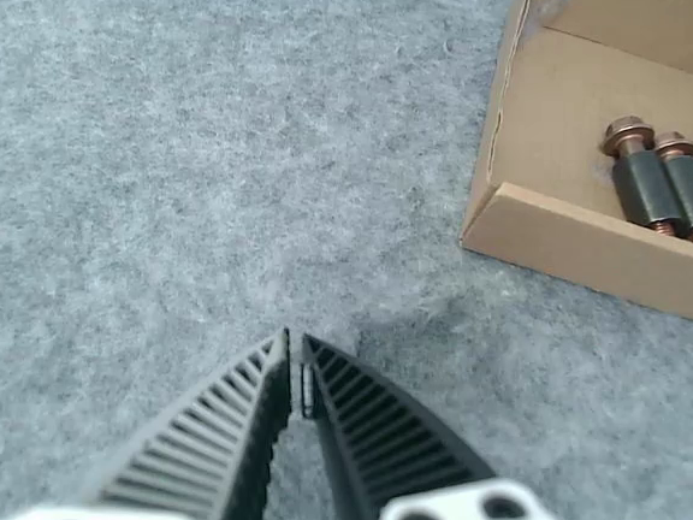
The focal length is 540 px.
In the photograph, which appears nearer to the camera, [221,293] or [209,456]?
[209,456]

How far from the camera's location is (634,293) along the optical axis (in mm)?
190

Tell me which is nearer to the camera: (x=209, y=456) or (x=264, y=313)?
(x=209, y=456)

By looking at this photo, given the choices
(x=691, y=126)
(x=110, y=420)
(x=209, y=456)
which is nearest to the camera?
(x=209, y=456)

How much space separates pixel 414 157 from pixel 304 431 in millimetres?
113

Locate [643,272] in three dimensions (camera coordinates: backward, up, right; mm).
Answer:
(-179, -4, 97)

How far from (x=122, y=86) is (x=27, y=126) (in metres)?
0.04

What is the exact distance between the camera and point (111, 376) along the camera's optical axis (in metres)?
0.17

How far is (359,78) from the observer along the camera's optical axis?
9.12 inches

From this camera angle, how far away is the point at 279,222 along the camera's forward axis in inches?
7.71

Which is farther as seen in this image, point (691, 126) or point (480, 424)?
point (691, 126)

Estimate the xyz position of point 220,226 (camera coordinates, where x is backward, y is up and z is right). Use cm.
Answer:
(-19.2, 1.2, -4.4)

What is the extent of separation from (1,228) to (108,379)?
69mm

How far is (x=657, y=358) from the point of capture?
0.608 ft

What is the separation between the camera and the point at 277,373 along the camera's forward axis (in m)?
0.12

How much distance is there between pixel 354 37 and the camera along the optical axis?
24.3 centimetres

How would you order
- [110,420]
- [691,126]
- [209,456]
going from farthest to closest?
[691,126]
[110,420]
[209,456]

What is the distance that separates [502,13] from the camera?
0.26 m

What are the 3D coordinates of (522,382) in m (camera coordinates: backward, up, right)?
(-0.179, -0.040, 0.058)

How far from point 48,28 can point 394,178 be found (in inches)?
6.31

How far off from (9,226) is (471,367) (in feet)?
0.54

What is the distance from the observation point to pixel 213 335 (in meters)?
0.18

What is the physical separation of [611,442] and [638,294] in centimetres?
5.2
